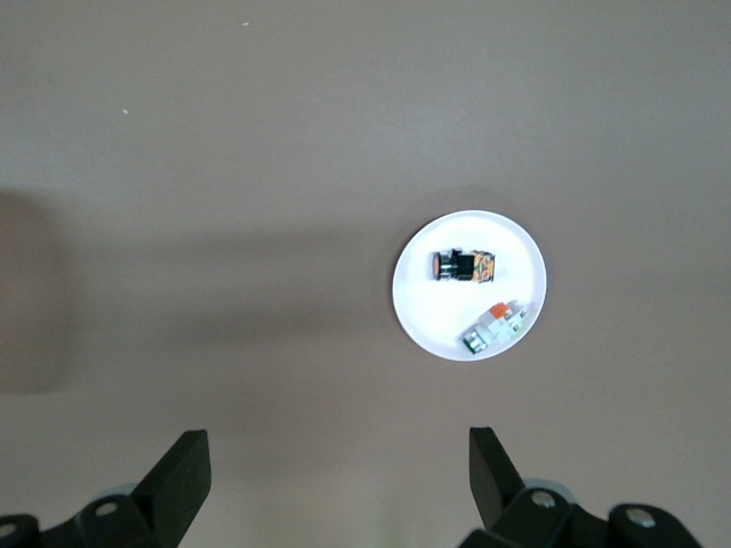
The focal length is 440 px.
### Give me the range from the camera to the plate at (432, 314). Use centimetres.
54.8 cm

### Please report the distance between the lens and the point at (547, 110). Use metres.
0.504 m

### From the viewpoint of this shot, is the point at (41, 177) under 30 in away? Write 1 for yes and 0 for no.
1

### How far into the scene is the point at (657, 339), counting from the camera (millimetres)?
566 mm

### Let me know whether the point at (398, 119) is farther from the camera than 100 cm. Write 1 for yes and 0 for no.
0

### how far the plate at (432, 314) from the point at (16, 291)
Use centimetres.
51.1 cm

